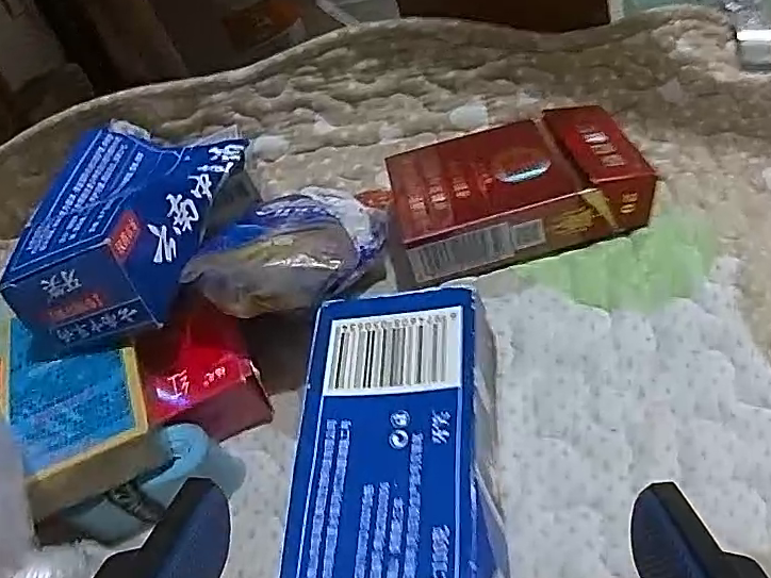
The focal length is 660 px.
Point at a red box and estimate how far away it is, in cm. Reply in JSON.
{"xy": [550, 182], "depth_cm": 22.1}
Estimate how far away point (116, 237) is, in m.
0.17
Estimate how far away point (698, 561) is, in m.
0.08
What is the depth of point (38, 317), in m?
0.18
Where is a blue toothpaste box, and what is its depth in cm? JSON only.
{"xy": [100, 254], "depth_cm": 16.9}
